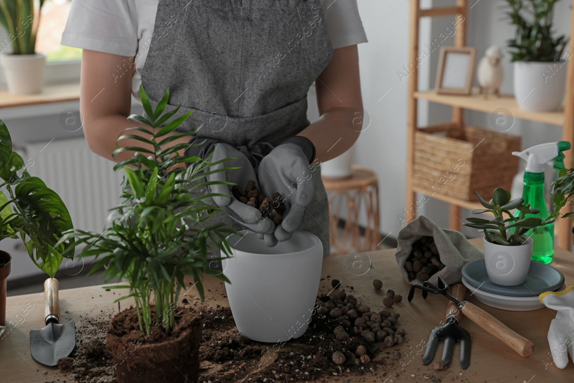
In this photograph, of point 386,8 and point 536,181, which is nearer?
point 536,181

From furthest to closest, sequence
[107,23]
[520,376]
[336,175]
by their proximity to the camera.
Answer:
[336,175] > [107,23] > [520,376]

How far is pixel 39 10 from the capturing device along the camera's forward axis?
94.8 inches

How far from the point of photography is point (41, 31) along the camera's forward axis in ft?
9.70

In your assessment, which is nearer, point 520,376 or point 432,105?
point 520,376

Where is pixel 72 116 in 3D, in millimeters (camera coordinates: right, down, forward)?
(-1058, -369, 2691)

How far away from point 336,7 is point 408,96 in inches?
54.9

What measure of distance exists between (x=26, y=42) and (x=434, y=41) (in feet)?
6.76

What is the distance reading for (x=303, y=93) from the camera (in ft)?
4.24

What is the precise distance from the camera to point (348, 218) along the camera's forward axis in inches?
114

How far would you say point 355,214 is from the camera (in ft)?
9.36

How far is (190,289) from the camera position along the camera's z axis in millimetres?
1048

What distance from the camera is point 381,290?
104cm

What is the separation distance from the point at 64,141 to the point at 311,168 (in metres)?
1.95

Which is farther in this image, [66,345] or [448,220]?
[448,220]

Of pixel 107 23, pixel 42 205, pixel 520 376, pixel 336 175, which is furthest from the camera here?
pixel 336 175

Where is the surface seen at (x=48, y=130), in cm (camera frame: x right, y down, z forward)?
(-123, -32, 281)

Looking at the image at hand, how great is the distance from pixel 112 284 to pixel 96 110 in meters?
0.39

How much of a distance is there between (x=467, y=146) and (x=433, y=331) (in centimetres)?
157

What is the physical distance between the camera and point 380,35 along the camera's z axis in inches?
124

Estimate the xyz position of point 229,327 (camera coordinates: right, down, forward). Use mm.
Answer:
(-96, 228, 912)

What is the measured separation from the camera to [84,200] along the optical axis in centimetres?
285

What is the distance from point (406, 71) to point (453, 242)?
6.51 feet
